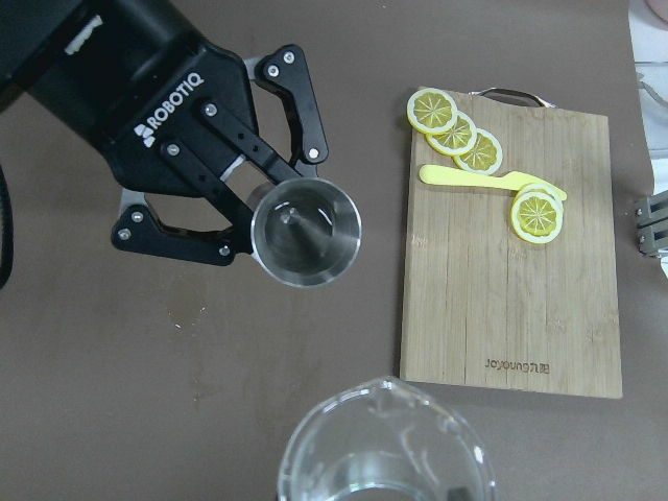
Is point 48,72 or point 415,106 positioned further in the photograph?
point 415,106

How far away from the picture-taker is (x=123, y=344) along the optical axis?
0.46 metres

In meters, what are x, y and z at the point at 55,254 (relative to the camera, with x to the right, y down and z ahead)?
(-0.273, 0.005, 0.472)

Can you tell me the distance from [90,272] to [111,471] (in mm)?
185

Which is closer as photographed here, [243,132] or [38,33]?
[38,33]

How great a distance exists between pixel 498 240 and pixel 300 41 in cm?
32.3

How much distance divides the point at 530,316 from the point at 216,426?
338 millimetres

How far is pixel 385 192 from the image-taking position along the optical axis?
0.54 metres

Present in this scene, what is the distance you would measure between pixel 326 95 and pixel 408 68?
109 millimetres

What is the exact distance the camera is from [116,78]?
0.22m

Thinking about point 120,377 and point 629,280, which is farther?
point 629,280

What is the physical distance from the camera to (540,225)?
1.728 feet

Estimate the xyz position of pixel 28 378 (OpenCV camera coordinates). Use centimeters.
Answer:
(-28.3, 11.9, 44.4)

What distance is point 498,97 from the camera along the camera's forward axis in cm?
57.9

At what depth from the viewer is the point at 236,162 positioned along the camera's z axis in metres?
0.25

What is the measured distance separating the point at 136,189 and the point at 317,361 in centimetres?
29.4

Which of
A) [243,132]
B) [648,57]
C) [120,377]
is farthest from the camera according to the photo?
[648,57]

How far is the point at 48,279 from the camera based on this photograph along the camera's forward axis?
0.47 meters

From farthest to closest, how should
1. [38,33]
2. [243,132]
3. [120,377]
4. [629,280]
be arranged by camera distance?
[629,280]
[120,377]
[243,132]
[38,33]

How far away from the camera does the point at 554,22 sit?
62.3 centimetres

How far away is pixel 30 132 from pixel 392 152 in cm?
38.3

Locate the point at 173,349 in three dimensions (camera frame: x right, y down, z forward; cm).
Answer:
(-15.7, 9.7, 46.8)

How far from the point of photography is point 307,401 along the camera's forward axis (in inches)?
18.69
